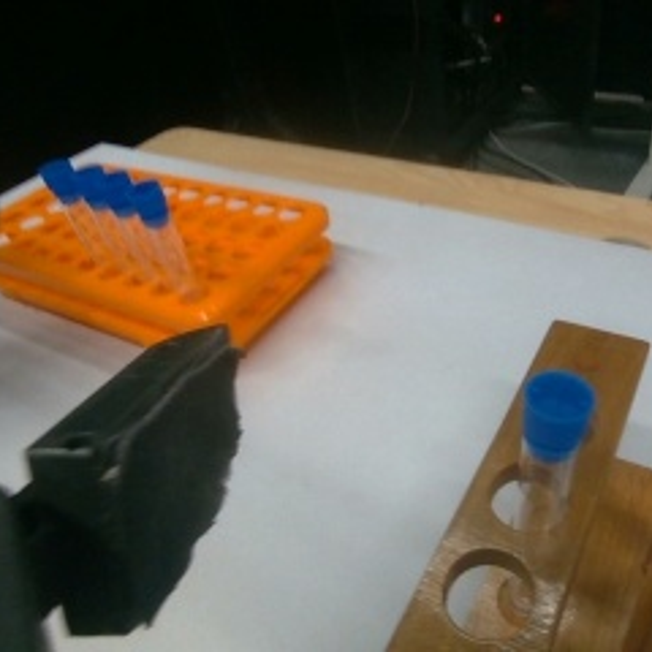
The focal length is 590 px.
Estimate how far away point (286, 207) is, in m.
0.385
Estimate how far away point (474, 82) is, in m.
1.815
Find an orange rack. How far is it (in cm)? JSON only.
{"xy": [256, 245], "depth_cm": 35.6}
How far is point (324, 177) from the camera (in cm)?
55.8
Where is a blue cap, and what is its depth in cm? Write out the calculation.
Pixel: (558, 392)
Endpoints: (559, 370), (559, 460)
Size in the image = 460 − 370 = 90 px
True size ≈ 2.2 cm
Distance from the camera = focal length × true size ÷ size in the image = 590 × 2.2 ÷ 90 = 14.4 cm
